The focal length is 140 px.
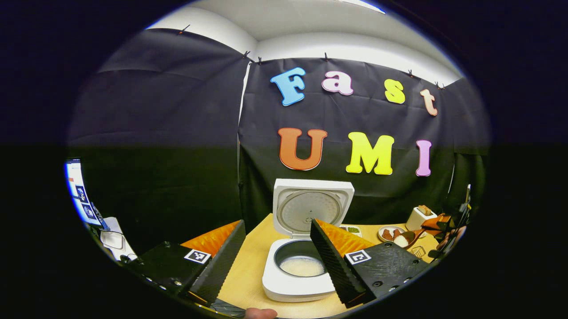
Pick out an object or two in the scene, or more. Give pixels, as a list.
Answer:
- lit screen (75, 191)
- white rice cooker (297, 284)

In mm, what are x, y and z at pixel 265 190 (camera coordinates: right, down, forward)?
(-126, 238, 929)

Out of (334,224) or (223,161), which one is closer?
(334,224)

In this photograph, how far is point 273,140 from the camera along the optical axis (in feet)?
2.96

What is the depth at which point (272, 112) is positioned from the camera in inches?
35.32

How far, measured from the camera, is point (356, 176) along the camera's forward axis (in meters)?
0.80

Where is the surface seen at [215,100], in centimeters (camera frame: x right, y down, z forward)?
(-41.1, -40.6, 71.4)

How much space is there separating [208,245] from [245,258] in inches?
18.69

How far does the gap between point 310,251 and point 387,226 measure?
1.845 feet

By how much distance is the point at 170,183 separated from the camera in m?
0.55

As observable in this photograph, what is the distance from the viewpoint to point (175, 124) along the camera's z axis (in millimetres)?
541

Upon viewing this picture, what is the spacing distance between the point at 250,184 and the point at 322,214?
667 mm

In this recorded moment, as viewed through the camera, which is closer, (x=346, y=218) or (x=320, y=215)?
(x=320, y=215)

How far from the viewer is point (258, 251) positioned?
1.485 ft

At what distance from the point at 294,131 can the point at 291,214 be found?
622 mm

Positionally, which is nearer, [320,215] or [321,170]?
[320,215]

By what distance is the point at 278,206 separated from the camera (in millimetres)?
372

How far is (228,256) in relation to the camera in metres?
0.08
